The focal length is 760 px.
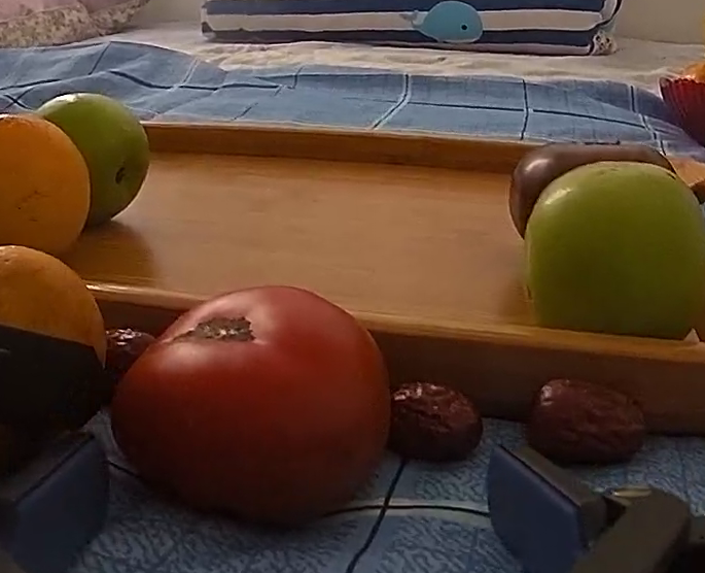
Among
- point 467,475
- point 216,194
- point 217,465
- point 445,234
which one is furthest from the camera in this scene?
point 216,194

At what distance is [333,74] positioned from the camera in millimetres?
723

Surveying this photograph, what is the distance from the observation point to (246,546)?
0.492 feet

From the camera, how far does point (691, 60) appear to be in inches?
47.66

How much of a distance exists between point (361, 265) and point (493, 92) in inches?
17.30

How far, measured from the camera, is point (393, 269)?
287 millimetres

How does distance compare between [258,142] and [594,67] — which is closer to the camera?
[258,142]

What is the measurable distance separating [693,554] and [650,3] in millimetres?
1734

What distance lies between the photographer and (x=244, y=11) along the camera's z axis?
1.276 meters

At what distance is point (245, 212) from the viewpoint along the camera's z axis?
346mm

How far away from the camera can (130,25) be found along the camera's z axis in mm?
1841

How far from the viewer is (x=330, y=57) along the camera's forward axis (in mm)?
1045

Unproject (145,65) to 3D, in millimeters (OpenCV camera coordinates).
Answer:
(-205, -221, 729)

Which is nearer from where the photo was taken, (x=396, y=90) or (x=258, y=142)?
(x=258, y=142)

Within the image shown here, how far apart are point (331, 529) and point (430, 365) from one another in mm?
59

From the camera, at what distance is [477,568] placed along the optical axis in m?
0.144

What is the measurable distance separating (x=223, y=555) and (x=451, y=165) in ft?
1.037

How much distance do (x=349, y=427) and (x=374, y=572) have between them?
0.030m

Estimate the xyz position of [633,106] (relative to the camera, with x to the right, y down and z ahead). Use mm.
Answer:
(263, -164, 668)

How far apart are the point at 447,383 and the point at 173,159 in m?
0.288

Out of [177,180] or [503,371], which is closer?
[503,371]

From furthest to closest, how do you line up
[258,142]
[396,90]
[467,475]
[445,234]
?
[396,90], [258,142], [445,234], [467,475]

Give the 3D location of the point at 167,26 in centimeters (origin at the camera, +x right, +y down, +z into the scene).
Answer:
(-43.8, -62.1, 173.0)
